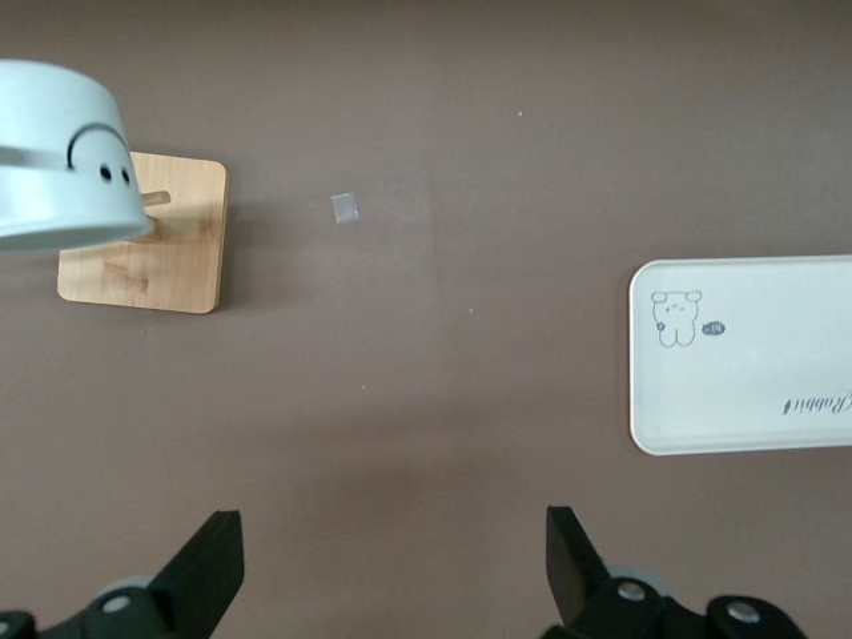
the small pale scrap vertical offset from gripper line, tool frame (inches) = up by 6.3
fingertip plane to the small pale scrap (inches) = 16.0
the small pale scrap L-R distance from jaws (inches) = left by 3.3
